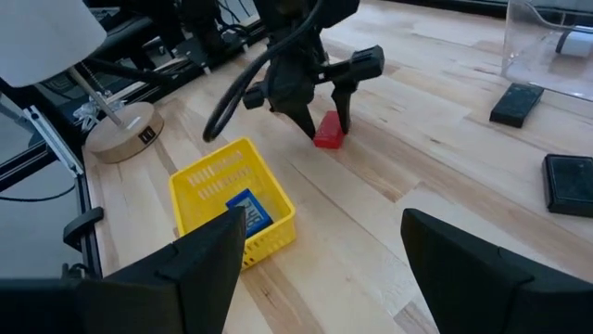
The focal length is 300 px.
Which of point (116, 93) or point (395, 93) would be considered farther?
point (116, 93)

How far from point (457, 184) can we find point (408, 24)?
0.402m

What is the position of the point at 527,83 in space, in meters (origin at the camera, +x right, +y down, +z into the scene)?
(0.306, -0.112, 0.394)

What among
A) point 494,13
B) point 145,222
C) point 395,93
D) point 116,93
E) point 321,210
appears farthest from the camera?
point 116,93

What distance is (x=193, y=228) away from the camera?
343 millimetres

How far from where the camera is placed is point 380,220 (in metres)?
0.323

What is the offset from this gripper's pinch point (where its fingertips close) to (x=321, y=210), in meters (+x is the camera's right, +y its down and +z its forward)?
(0.020, 0.029, 0.242)

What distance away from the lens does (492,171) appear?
324mm

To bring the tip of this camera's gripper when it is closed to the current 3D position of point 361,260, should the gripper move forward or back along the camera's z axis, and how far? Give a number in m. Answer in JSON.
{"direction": "forward", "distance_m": 0.189}

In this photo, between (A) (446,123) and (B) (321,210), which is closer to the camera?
(B) (321,210)

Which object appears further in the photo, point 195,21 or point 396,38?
point 195,21

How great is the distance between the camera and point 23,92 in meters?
0.538

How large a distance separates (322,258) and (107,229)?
0.325m

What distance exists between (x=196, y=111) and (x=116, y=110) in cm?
17.9

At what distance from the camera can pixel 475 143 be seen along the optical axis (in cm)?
35.5

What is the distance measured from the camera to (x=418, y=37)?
21.53 inches

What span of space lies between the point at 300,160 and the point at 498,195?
233 millimetres

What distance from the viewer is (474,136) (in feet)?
1.186

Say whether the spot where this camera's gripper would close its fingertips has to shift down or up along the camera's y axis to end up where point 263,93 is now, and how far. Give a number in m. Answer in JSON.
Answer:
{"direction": "up", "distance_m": 0.113}

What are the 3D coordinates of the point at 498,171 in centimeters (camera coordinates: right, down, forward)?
(21.9, 0.2, 32.2)

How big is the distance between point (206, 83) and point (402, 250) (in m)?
0.543

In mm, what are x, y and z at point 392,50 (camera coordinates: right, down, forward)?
(174, -214, 542)

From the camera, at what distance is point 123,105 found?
63.6 centimetres

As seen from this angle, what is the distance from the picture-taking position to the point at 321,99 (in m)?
0.498

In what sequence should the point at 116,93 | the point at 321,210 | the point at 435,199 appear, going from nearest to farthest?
1. the point at 435,199
2. the point at 321,210
3. the point at 116,93

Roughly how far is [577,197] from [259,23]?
72.4 cm

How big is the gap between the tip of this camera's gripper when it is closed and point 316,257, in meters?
0.218
